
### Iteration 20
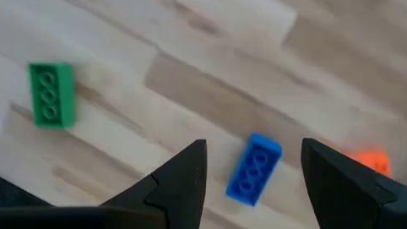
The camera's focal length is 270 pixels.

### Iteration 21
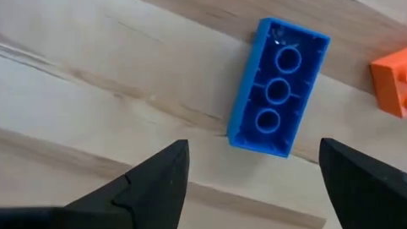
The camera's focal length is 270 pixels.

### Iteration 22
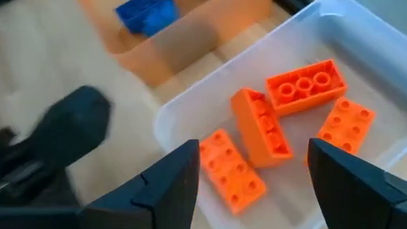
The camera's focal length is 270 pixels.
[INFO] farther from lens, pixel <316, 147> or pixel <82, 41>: pixel <82, 41>
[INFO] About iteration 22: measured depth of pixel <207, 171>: 0.22m
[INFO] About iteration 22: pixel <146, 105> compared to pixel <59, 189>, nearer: pixel <59, 189>
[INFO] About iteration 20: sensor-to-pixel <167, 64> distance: 0.27m
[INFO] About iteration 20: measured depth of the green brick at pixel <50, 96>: 0.28m
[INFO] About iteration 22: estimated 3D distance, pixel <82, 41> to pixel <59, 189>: 0.20m
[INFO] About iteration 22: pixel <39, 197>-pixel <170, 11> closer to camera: pixel <39, 197>
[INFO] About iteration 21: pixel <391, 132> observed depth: 0.17m
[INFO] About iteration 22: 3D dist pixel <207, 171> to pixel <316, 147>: 0.14m
